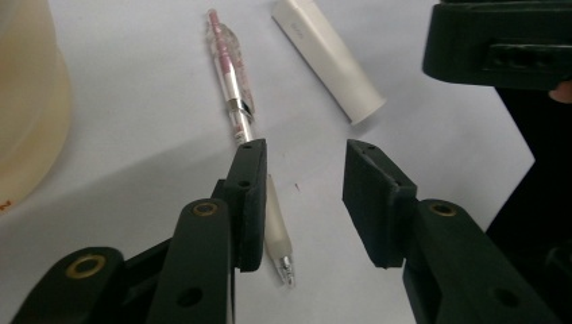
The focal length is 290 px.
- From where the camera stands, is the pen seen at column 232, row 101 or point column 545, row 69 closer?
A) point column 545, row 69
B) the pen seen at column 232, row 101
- A)
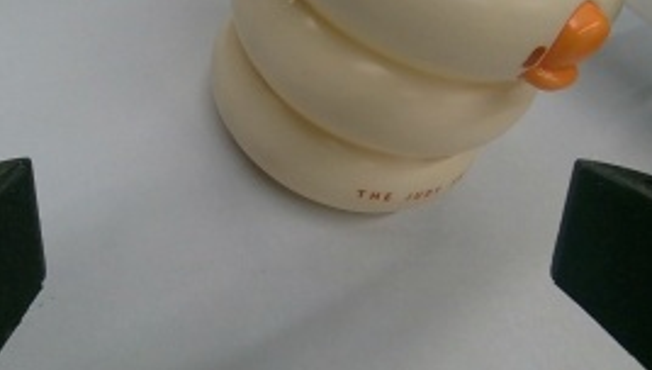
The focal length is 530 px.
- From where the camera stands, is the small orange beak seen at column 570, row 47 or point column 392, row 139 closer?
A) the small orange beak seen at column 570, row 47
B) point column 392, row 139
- A)
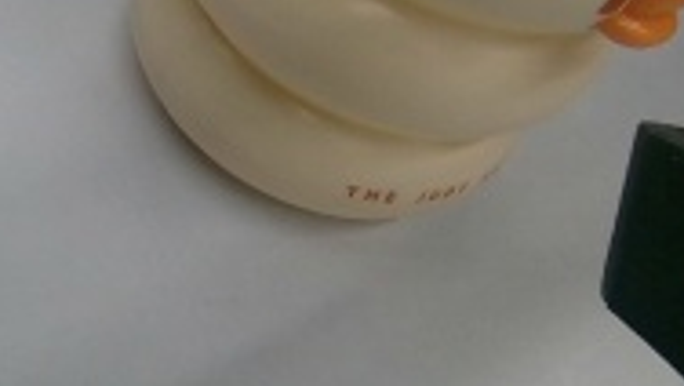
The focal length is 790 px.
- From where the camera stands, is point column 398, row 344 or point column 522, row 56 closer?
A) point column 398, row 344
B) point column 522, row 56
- B)
